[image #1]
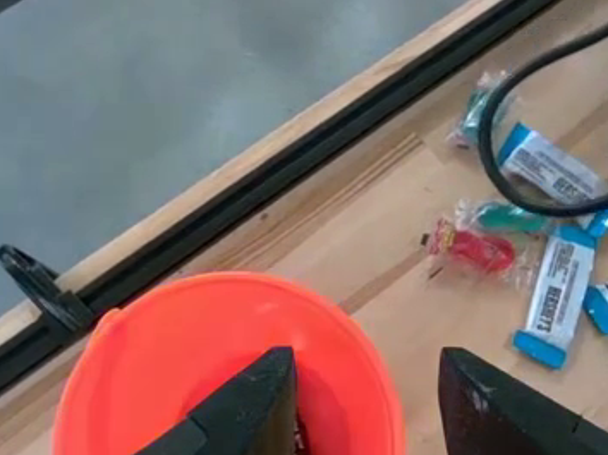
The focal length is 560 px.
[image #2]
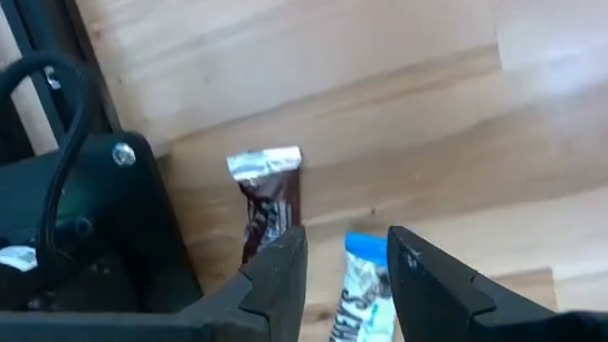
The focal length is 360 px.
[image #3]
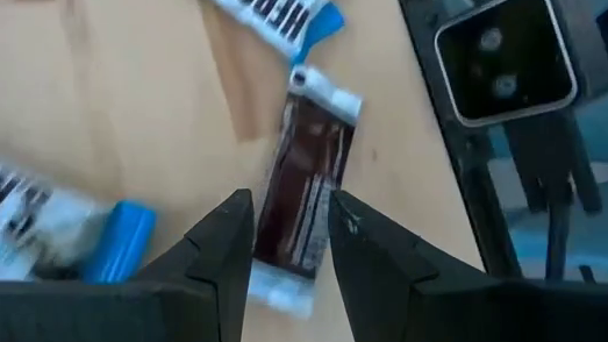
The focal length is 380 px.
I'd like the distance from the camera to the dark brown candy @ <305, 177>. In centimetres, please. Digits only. 12.8
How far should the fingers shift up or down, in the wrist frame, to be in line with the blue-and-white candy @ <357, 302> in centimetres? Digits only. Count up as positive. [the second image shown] -5.2
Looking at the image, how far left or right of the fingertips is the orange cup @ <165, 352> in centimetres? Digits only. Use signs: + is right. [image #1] -8.6
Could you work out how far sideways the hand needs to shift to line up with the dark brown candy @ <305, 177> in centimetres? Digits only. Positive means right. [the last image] 0.5
